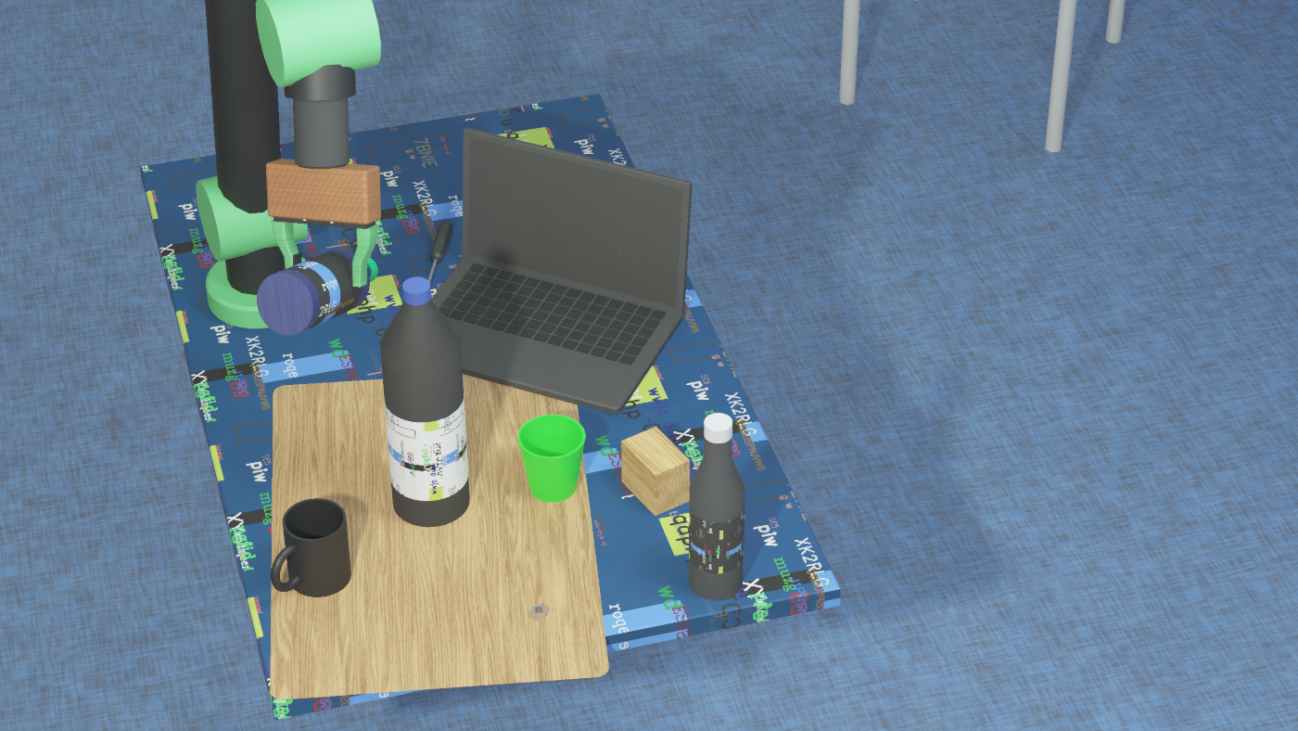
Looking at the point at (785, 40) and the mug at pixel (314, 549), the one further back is the point at (785, 40).
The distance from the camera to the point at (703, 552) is three hundred five centimetres.
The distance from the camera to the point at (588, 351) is three hundred forty-one centimetres.
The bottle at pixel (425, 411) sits three hundred eight centimetres from the camera.
